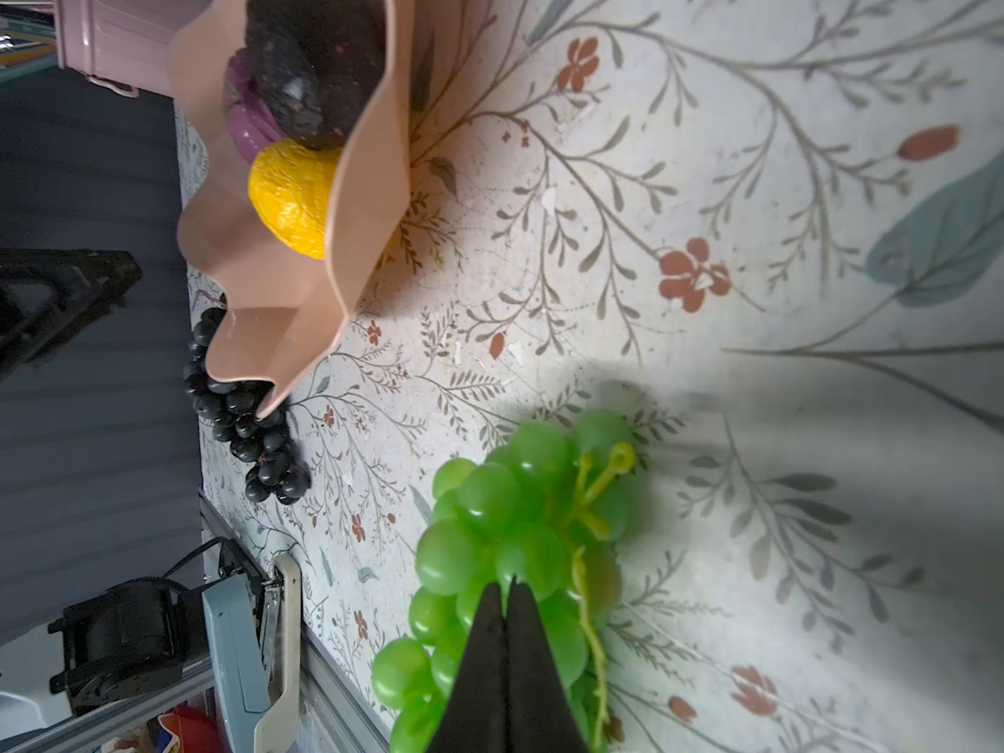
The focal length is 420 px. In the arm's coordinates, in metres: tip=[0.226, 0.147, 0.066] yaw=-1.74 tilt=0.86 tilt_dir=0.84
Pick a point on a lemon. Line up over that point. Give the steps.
Lemon: pixel (290, 184)
Spot straight below the gripper: (573, 563)
Gap right in the picture ≈ -0.140 m
Gap up in the picture ≈ 0.122 m
Picture right, in the arm's axes = (cos(yaw), sin(yaw)) = (cos(-1.74), sin(-1.74)) = (-0.168, -0.986)
Picture up, in the arm's axes = (-sin(yaw), cos(yaw)) = (0.986, -0.168)
Move = gap right × picture right + gap up × picture up = -0.140 × (-0.168, -0.986) + 0.122 × (0.986, -0.168) = (0.144, 0.118) m
Target = tip + move = (0.226, 0.147) + (0.144, 0.118) = (0.370, 0.265) m
Length of the move = √(0.144² + 0.118²) = 0.186 m
Lined up to begin with (within 0.02 m)? 0.186 ≥ 0.02, so no
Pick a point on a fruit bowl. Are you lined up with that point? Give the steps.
Fruit bowl: pixel (290, 293)
Spot straight below the gripper: (573, 563)
Gap right in the picture ≈ -0.211 m
Gap up in the picture ≈ 0.084 m
Picture right, in the arm's axes = (cos(yaw), sin(yaw)) = (cos(-1.74), sin(-1.74)) = (-0.168, -0.986)
Picture up, in the arm's axes = (-sin(yaw), cos(yaw)) = (0.986, -0.168)
Move = gap right × picture right + gap up × picture up = -0.211 × (-0.168, -0.986) + 0.084 × (0.986, -0.168) = (0.118, 0.194) m
Target = tip + move = (0.226, 0.147) + (0.118, 0.194) = (0.344, 0.341) m
Length of the move = √(0.118² + 0.194²) = 0.227 m
Lined up (within 0.02 m)? 0.227 ≥ 0.02, so no
